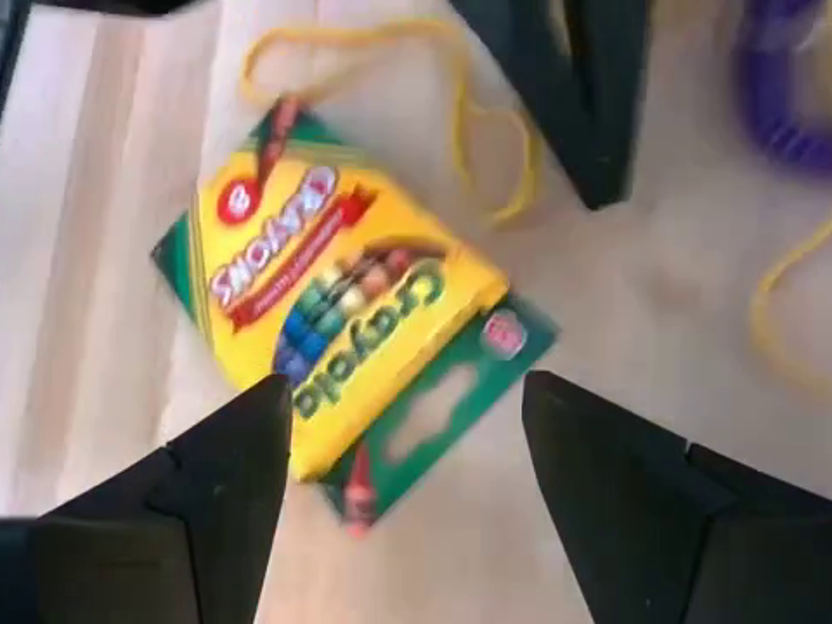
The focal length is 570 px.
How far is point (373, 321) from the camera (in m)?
0.140
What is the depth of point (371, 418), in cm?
13.8
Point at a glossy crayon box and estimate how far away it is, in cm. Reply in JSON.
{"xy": [331, 286], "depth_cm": 14.8}
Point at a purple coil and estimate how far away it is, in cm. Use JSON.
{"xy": [803, 146], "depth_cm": 11.3}
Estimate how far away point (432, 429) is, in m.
0.138
